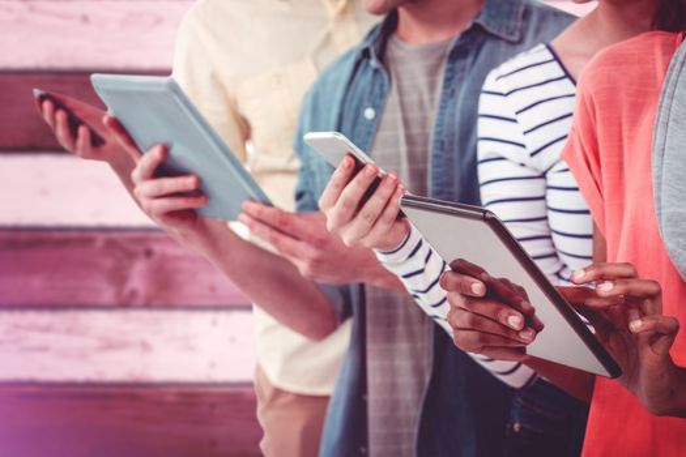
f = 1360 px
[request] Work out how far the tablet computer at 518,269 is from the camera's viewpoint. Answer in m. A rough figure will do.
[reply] 1.16
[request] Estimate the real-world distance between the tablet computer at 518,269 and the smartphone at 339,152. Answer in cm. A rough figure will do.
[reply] 28
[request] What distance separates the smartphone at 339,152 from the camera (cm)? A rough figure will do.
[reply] 137
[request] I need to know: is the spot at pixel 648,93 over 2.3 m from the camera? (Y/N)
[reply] N
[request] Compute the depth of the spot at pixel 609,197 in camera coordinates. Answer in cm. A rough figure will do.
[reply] 132
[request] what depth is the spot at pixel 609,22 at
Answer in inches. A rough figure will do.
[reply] 58
